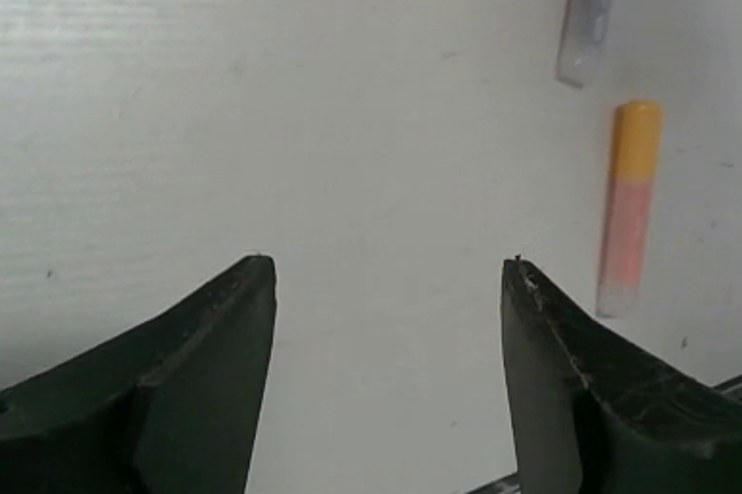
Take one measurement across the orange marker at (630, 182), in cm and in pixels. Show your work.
True size ≈ 11.8 cm
Opposite edges: (614, 316), (641, 100)
Size in the image = √((641 - 614)² + (316 - 100)²) = 218 px
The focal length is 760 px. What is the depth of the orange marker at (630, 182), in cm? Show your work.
Depth = focal length · true size / size in the image = 760 · 11.8 / 218 = 41.1 cm
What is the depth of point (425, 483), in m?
0.347
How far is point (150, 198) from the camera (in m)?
0.266
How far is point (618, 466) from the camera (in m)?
0.063
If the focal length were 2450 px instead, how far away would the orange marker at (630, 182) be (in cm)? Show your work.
Depth = focal length · true size / size in the image = 2450 · 11.8 / 218 = 132.6 cm
